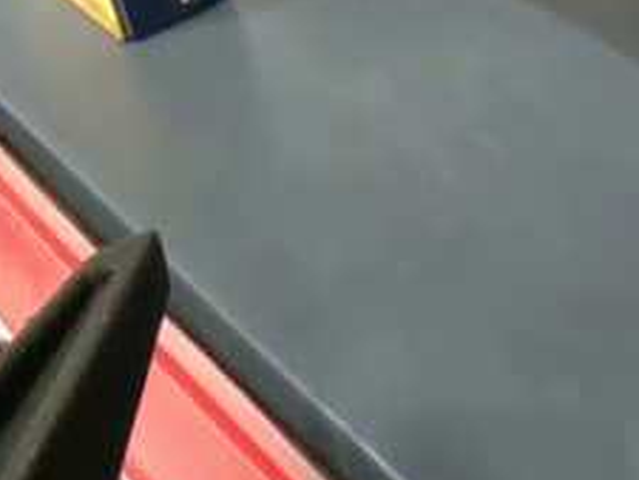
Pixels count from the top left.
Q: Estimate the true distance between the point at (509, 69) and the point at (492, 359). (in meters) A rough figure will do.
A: 0.09 m
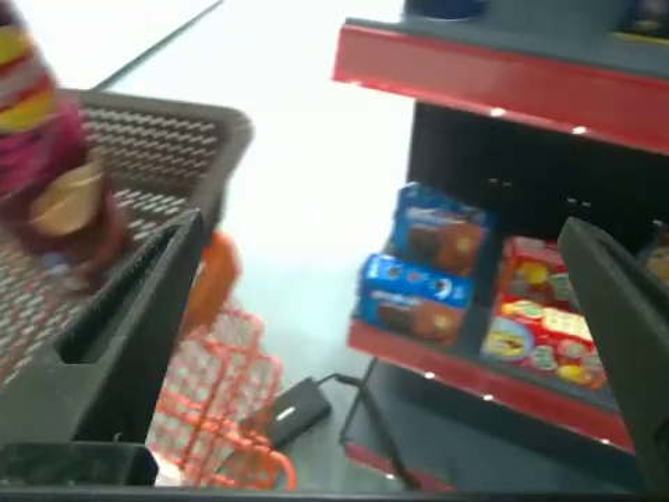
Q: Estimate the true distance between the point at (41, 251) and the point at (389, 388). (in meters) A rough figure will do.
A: 0.87 m
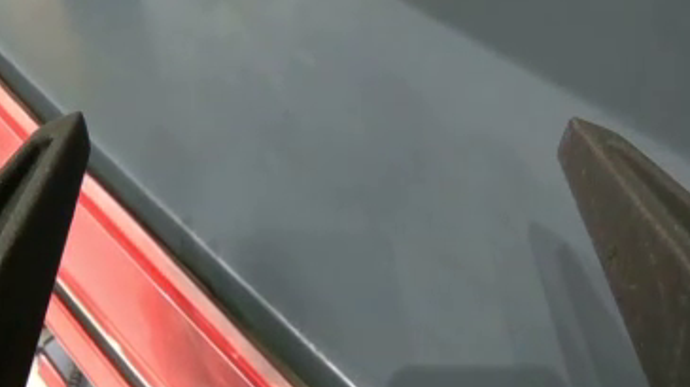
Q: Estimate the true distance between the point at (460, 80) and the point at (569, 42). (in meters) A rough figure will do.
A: 0.05 m
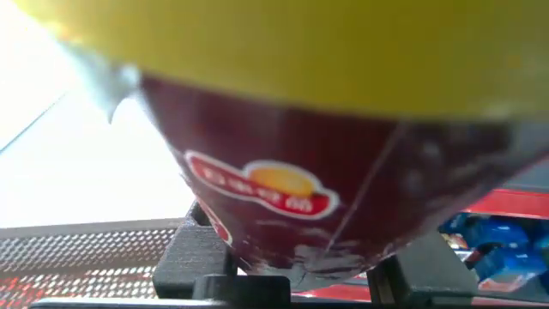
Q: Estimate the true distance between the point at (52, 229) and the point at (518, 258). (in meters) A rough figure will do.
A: 0.72 m
